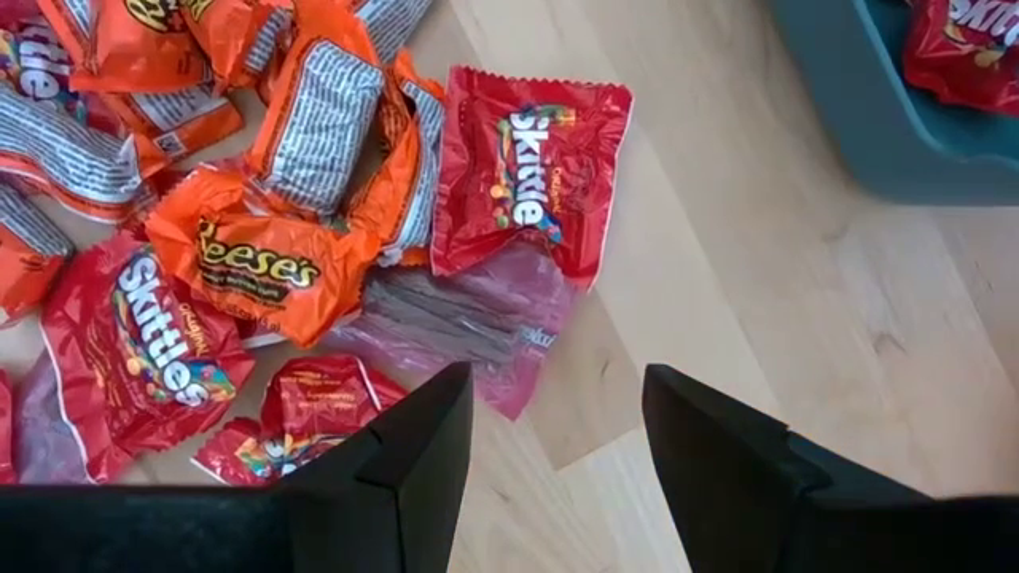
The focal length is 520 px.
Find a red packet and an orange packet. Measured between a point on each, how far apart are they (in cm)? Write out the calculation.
Red packet: pixel (327, 395), depth ≈ 18.7 cm
Orange packet: pixel (271, 265), depth ≈ 16.8 cm
Offset in the image plane ≈ 4.8 cm
Depth offset = 18.7 − 16.8 = 1.9 cm
Total distance = √(offset in the image plane² + depth offset²) = √(4.8² + 1.9²) = 5.2 cm
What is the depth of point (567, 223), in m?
0.19
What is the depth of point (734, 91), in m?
0.21
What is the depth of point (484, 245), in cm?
18.8
